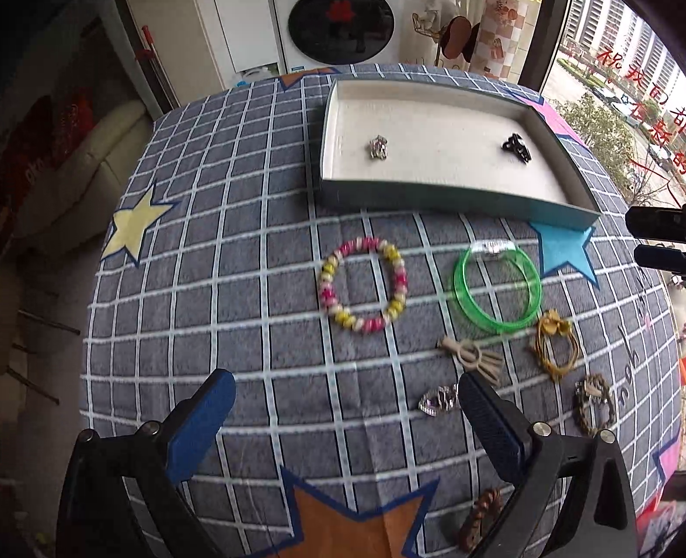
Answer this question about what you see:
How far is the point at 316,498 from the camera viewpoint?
0.435 feet

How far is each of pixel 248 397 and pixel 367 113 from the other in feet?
1.07

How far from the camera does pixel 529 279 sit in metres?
0.19

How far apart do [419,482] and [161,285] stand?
262mm

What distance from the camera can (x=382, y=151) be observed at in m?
0.24

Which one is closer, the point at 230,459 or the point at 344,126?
the point at 230,459

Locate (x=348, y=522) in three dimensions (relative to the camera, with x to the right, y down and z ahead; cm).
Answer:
(0.3, 16.0, 12.3)

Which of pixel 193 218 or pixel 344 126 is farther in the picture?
pixel 344 126

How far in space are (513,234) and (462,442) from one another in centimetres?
18.1

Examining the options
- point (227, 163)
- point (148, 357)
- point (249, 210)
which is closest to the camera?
point (148, 357)

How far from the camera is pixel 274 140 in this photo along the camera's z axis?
10.93 inches

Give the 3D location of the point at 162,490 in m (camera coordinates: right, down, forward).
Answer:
(-0.044, 0.050, 0.038)

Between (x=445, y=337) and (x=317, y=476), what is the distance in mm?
126

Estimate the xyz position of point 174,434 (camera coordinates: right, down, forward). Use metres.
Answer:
(-0.051, 0.046, 0.059)

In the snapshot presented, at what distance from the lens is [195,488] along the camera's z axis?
133 mm

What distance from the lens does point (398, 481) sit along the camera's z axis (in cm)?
13.5

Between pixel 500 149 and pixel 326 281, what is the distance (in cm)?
26.0

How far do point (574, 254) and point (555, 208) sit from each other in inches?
2.22

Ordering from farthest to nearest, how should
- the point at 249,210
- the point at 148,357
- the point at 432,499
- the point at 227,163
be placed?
the point at 227,163
the point at 249,210
the point at 148,357
the point at 432,499

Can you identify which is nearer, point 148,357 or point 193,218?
point 148,357

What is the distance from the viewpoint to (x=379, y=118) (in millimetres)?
280

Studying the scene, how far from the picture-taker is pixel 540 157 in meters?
0.25

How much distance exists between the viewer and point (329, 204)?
217mm
